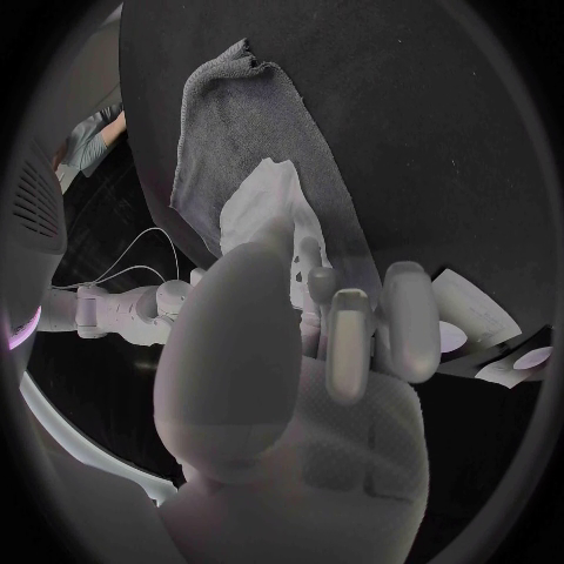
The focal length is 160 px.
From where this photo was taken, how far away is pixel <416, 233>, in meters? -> Roughly 0.105 meters
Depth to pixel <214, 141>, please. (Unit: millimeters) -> Roughly 128 millimeters
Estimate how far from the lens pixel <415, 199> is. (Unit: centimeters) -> Roughly 8.8 centimeters
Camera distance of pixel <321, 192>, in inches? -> Roughly 4.9 inches
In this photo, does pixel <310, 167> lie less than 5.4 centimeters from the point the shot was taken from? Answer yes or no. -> No
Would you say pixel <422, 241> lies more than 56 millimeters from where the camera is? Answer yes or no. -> Yes
